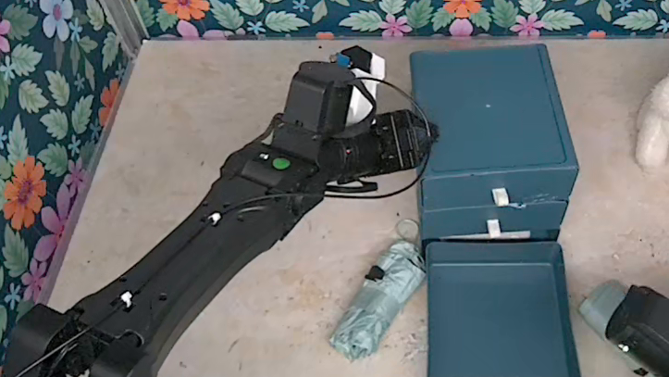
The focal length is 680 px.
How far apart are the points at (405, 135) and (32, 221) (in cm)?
60.1
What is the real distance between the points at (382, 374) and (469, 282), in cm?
16.4
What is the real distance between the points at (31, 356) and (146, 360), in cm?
7.4
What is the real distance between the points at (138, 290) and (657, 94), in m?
0.74
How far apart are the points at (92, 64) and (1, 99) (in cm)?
24.2
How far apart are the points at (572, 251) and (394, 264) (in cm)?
25.9
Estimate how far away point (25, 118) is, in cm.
96.0
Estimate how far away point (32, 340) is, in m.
0.43
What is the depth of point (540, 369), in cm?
86.4
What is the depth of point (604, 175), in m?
1.05
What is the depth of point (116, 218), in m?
1.01
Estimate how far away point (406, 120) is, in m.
0.76
